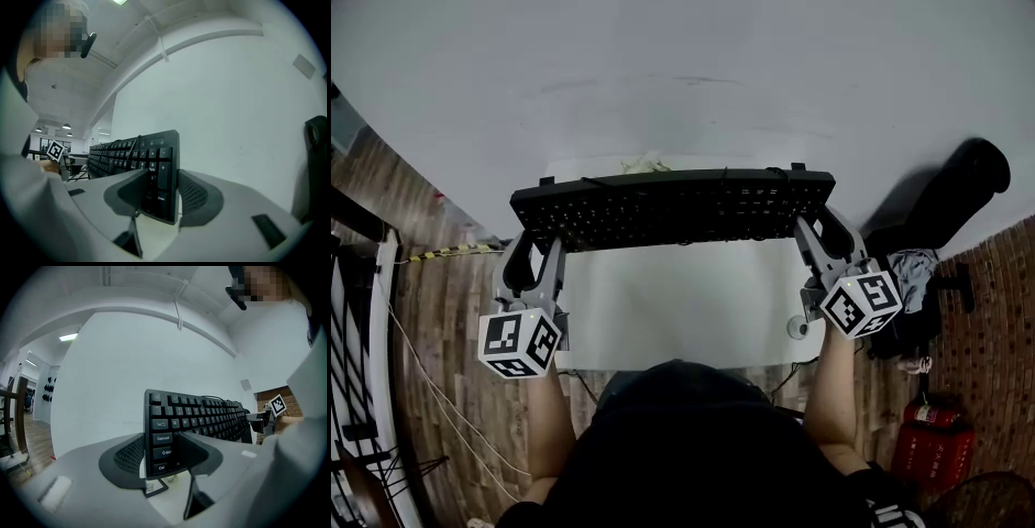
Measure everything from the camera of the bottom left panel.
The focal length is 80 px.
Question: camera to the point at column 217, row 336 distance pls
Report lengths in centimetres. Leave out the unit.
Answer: 88.7

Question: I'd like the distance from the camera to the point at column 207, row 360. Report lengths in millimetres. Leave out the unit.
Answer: 757

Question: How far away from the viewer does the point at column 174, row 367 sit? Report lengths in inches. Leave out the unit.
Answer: 23.8

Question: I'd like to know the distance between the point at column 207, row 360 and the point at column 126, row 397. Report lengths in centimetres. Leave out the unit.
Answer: 88.7

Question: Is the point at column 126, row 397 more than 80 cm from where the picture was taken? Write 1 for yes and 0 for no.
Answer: 0

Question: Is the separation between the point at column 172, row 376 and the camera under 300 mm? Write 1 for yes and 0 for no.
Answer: 0

